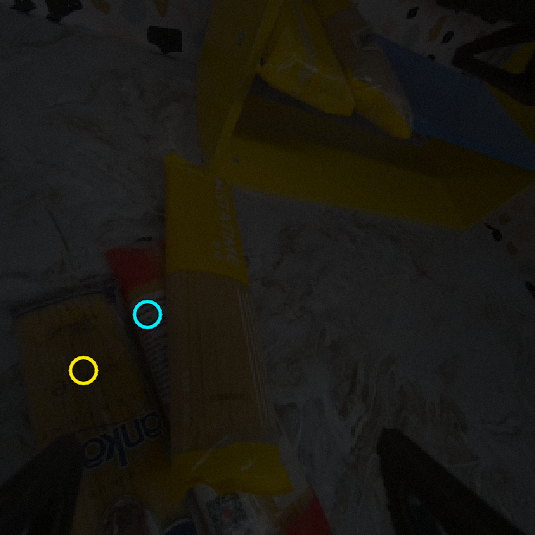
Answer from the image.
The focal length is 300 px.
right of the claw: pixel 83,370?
no
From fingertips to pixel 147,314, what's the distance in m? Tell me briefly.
0.173 m from the fingertips.
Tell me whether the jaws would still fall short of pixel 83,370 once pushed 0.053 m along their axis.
yes
